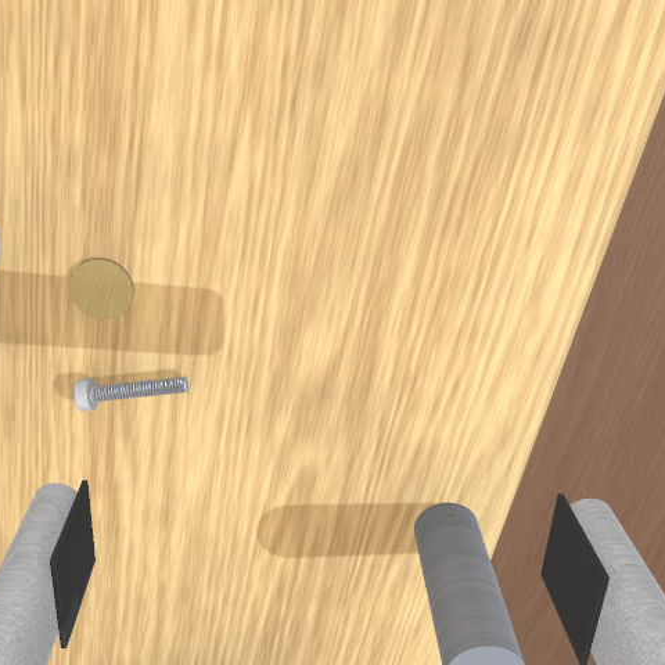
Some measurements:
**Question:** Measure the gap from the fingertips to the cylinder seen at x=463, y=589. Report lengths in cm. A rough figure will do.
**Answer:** approximately 10 cm

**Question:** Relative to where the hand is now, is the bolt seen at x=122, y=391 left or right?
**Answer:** left

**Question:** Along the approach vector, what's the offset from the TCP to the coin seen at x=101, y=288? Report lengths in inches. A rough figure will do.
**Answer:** approximately 4 in

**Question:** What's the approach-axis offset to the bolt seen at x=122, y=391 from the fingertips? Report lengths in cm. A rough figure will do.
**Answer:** approximately 9 cm

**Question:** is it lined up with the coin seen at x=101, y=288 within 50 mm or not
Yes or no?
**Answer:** no

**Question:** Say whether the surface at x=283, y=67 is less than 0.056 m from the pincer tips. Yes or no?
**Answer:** no

